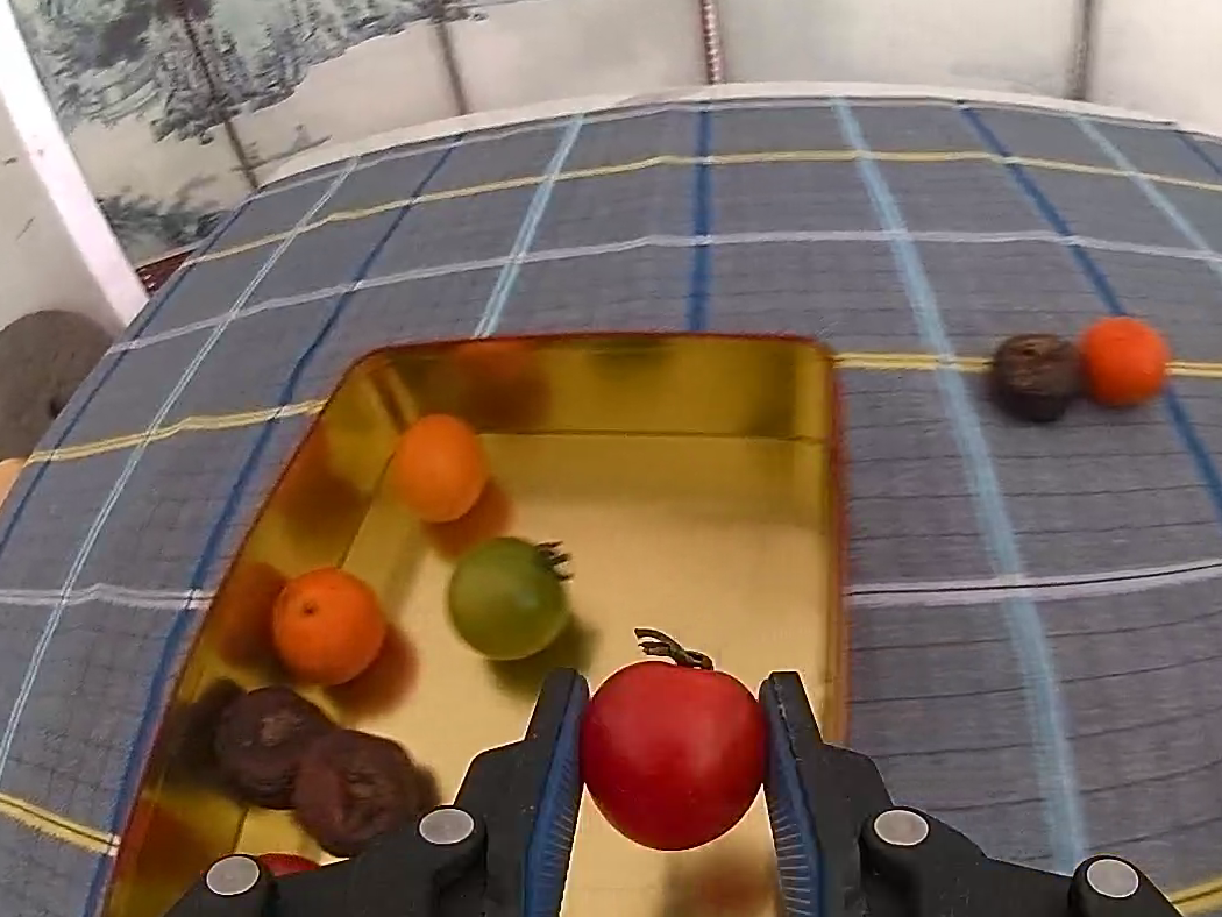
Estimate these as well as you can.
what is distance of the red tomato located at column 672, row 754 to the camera approx. 9.6cm
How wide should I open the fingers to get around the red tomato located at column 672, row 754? approx. 2.9cm
